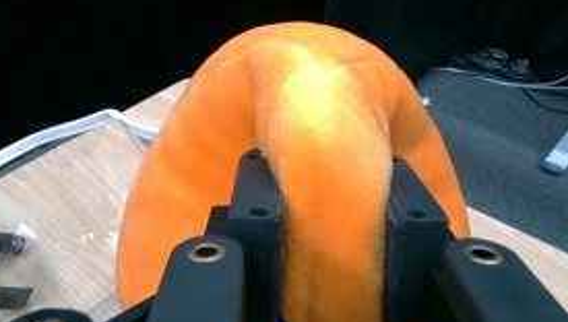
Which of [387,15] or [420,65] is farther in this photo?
[420,65]

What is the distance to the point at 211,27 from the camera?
1.589 metres

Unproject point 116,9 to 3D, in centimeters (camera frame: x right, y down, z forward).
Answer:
(-48.4, -43.8, 129.8)

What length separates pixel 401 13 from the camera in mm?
1500

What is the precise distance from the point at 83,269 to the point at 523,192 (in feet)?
4.348

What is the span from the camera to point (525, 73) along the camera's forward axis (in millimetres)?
1897

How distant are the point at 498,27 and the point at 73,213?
6.415 ft

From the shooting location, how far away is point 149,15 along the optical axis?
1.390 metres

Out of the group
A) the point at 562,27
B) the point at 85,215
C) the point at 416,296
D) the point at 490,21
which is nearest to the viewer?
the point at 416,296

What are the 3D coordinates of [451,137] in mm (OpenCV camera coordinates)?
(602, -85, 1618)

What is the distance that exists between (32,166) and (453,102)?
1559 mm

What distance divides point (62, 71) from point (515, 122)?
5.049ft

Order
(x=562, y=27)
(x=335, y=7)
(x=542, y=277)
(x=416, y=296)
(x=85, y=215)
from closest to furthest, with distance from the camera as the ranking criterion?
(x=416, y=296) → (x=542, y=277) → (x=85, y=215) → (x=335, y=7) → (x=562, y=27)

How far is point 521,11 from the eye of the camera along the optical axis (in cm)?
186.6

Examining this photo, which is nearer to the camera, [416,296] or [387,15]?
[416,296]

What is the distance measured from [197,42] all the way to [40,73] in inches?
21.10

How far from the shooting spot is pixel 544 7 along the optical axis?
175.5 centimetres

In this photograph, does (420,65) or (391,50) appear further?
(420,65)

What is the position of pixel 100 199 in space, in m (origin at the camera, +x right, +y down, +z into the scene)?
(-0.235, 0.049, 0.570)

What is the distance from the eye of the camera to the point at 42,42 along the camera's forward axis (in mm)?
1184

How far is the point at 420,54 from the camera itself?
5.807 ft

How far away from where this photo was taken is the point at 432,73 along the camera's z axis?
1.942 meters

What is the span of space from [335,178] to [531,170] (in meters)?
1.608
